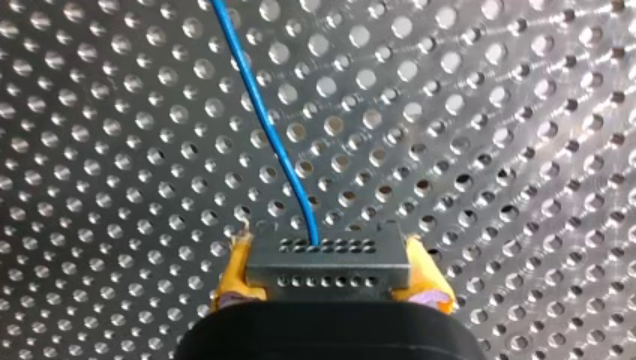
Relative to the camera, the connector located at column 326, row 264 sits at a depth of 11.3 cm.
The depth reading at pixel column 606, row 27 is 19.9 cm.
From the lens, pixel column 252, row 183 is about 24.7 cm away.
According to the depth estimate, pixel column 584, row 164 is 22.0 cm from the camera.
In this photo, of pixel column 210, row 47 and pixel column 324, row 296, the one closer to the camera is pixel column 324, row 296.
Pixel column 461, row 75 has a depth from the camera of 21.4 cm.
